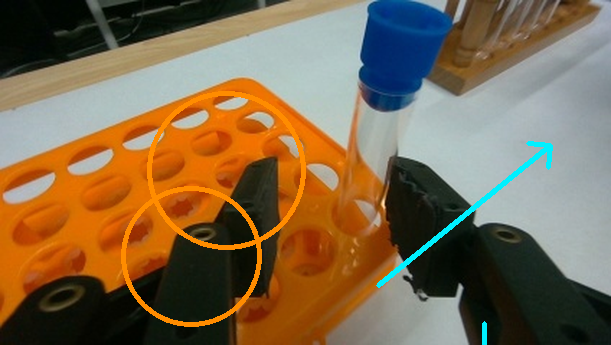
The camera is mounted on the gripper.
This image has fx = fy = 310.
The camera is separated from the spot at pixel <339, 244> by 4.1 in.
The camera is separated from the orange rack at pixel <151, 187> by 4.7 in.
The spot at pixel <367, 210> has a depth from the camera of 3.8 in.
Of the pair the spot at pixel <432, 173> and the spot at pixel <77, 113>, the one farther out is the spot at pixel <77, 113>.
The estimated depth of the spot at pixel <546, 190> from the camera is 7.1 in.
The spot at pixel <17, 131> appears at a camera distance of 8.4 in.
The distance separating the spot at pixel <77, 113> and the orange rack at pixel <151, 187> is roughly 6.3 in.
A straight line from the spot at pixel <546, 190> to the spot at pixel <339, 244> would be 6.0 in long.
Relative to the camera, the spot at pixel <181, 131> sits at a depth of 5.6 in.
